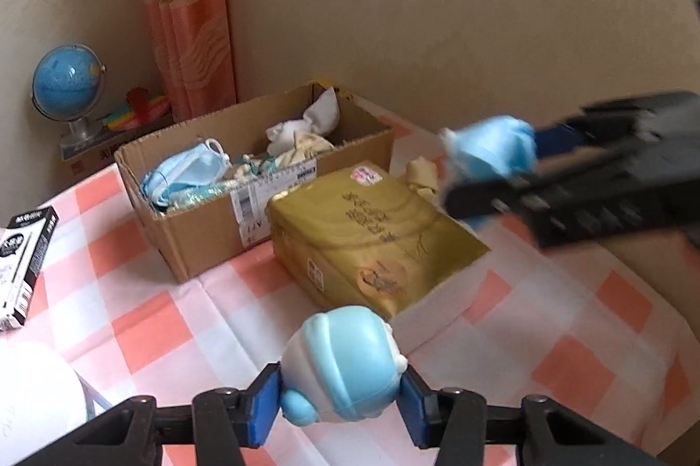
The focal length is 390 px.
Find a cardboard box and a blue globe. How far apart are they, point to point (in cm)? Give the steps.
Cardboard box: at (354, 235), depth ≈ 24.3 cm
Blue globe: at (69, 74), depth ≈ 68.0 cm
Difference in the image plane ≈ 83.7 cm
Depth difference = 68.0 − 24.3 = 43.7 cm
Total distance = √(difference in the image plane² + depth difference²) = √(83.7² + 43.7²) = 94.4 cm
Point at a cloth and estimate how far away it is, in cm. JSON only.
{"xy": [571, 327], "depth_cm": 26.6}
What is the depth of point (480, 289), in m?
0.293
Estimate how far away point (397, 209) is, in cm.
26.1
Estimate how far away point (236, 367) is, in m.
0.249
